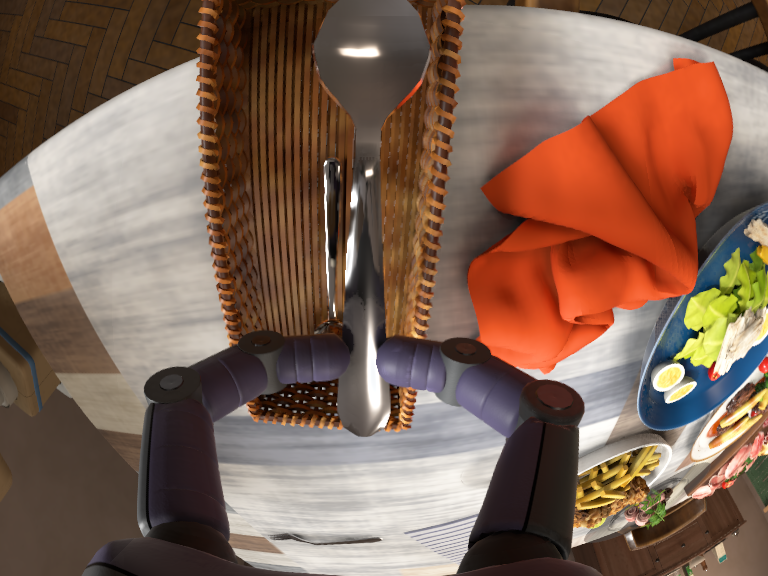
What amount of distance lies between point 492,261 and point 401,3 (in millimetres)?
146

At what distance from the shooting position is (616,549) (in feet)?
5.384

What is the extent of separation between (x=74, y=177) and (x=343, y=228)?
203 mm

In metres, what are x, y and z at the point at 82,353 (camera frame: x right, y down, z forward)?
(-0.298, 0.065, 0.247)

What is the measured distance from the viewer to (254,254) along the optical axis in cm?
19.7

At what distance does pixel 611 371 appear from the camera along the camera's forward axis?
25.9 cm

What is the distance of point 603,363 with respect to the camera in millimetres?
254

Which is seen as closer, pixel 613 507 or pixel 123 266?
pixel 123 266

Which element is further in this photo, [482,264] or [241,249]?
[482,264]

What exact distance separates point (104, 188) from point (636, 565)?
3.194m

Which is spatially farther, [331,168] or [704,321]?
[704,321]

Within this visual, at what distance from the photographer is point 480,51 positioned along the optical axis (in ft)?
0.478

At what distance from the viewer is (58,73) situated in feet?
2.085

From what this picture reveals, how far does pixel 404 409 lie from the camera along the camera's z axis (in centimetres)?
20.0

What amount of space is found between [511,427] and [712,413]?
19.60 inches

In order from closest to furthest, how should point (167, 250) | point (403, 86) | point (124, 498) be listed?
point (403, 86) < point (167, 250) < point (124, 498)

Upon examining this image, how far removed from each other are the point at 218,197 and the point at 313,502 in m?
0.375

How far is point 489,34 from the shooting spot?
141 mm

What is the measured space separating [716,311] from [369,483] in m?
0.379

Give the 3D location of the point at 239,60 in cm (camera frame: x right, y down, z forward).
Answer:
(-7.1, -11.1, 13.4)

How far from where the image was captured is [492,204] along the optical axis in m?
0.185

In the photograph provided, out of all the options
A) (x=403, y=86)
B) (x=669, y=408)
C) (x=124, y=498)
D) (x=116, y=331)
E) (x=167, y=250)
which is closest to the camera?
(x=403, y=86)

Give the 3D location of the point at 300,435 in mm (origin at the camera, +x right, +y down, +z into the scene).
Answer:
(-76, 134, 289)
